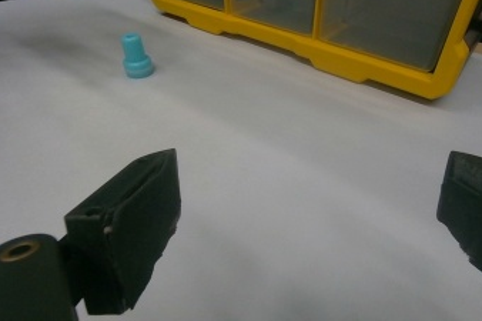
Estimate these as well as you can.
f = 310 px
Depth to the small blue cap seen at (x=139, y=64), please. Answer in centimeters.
about 29.3 centimeters
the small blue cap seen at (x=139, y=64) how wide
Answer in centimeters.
about 2.3 centimeters
